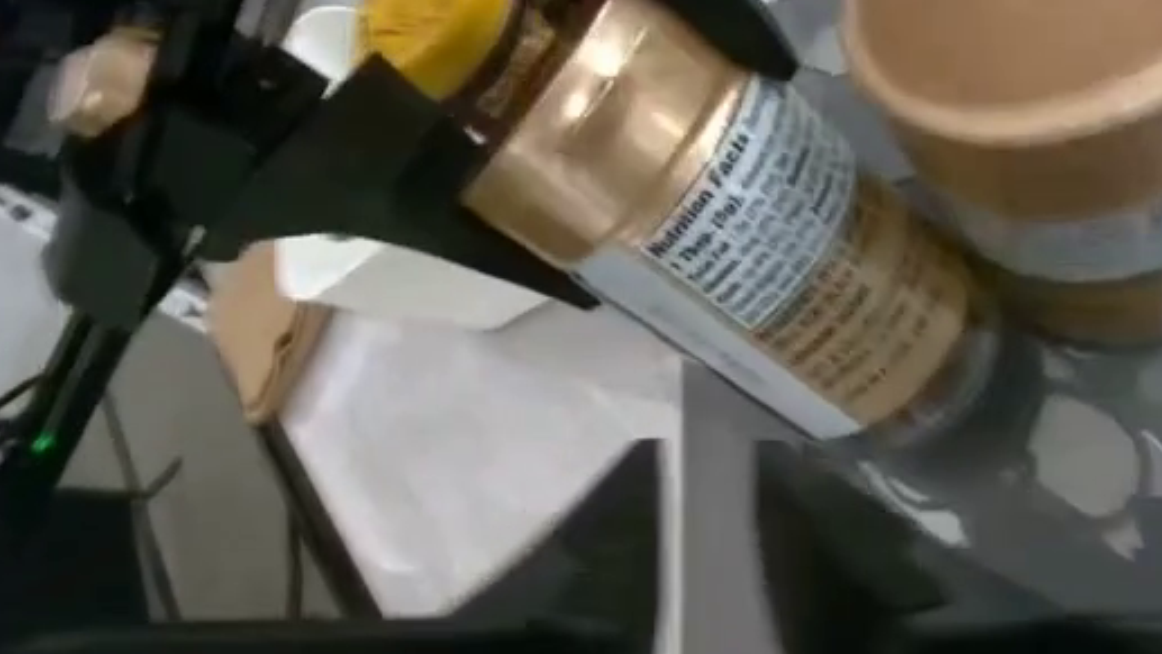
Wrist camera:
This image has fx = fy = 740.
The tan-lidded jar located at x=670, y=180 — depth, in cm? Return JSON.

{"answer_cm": 12.2}

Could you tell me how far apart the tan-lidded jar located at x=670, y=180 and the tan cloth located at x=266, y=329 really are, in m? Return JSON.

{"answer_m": 0.362}

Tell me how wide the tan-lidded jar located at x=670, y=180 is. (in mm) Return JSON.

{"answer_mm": 51}

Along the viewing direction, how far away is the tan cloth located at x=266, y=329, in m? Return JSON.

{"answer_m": 0.410}

